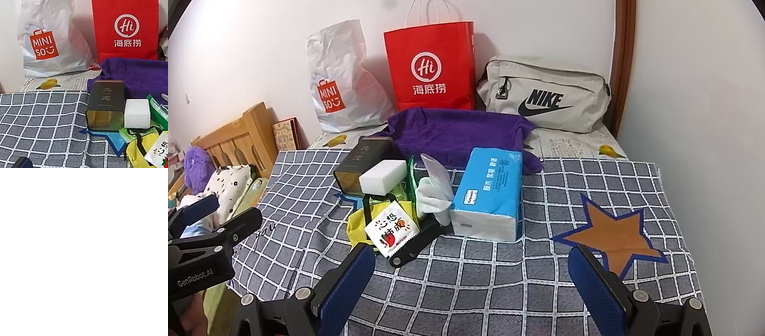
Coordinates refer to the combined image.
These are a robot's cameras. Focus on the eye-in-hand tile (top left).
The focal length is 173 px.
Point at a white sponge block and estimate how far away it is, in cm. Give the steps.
Pixel: (137, 113)
Endpoints: (124, 114), (150, 114)
Size in the image = 150 - 124 = 26 px
Physical size ≈ 4.9 cm
Distance from the camera = focal length × physical size / size in the image = 173 × 4.9 / 26 = 32.6 cm
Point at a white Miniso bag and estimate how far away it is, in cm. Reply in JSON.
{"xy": [49, 35], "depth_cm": 47.7}
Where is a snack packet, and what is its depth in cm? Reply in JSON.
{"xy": [165, 153], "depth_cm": 28.5}
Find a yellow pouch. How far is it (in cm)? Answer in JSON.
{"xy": [140, 155], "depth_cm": 29.3}
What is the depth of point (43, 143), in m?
0.36
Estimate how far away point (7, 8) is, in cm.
57.6
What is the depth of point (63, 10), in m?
0.46
